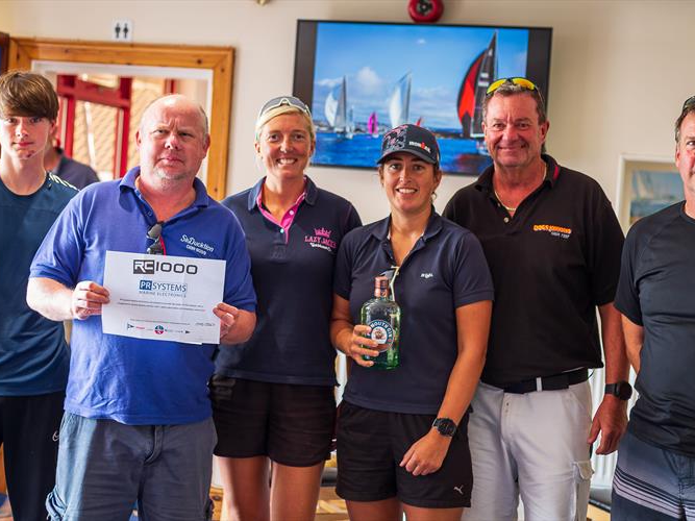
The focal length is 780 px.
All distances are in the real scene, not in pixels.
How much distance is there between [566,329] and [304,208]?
0.90 metres

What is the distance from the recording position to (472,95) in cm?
428

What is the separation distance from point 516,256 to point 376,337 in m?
0.52

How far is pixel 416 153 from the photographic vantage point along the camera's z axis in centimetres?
226

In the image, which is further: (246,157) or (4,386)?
(246,157)

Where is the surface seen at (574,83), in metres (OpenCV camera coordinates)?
(1.24, -0.97, 4.26)

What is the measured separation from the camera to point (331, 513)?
3.99 m

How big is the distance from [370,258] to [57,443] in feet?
3.63

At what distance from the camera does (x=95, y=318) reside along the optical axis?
202cm

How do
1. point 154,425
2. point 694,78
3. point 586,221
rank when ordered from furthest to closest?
point 694,78 → point 586,221 → point 154,425

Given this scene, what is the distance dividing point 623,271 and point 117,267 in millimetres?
1400

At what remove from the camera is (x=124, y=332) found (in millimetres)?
1976

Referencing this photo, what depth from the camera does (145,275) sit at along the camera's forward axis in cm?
197

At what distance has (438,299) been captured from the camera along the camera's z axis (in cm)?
221

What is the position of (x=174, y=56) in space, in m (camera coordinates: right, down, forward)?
(-1.01, -1.19, 4.57)

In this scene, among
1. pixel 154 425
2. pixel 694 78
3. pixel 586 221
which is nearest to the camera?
pixel 154 425

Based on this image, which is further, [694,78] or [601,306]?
[694,78]

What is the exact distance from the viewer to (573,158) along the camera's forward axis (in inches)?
169

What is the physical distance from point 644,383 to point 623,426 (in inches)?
12.9

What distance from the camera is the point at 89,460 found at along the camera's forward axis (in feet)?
6.50

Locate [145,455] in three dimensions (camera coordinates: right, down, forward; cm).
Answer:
(-52, 50, 201)

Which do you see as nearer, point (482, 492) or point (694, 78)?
point (482, 492)

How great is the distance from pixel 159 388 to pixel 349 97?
2.72 m
